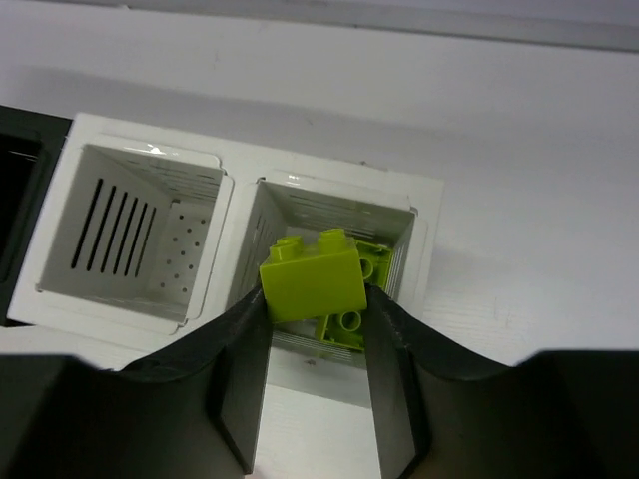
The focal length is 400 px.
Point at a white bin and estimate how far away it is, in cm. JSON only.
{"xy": [123, 248], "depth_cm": 24.6}
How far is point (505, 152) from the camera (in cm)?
31.1
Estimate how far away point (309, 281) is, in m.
0.126
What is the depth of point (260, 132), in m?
0.326
